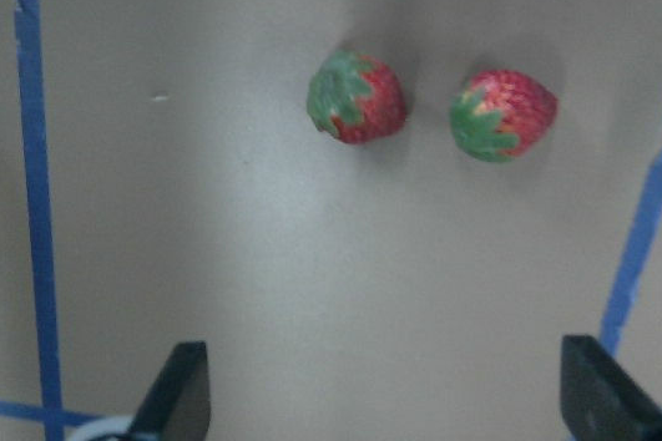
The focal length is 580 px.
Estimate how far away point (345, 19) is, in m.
0.203
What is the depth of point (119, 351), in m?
0.258
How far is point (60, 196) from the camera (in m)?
0.235
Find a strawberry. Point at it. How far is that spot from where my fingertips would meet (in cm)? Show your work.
Where the fingertips would meet: at (381, 352), depth: about 16.0 cm
Strawberry: at (355, 101), depth: about 18.2 cm
Ahead = object depth - fingertip depth = 18.2 - 16.0 = 2.2 cm
Right of the fingertips: about -0.6 cm
Down from the fingertips: about -7.1 cm
Distance = sqrt(ahead^2 + right^2 + down^2) = sqrt(2.2^2 + (-0.6)^2 + (-7.1)^2) = 7.5 cm
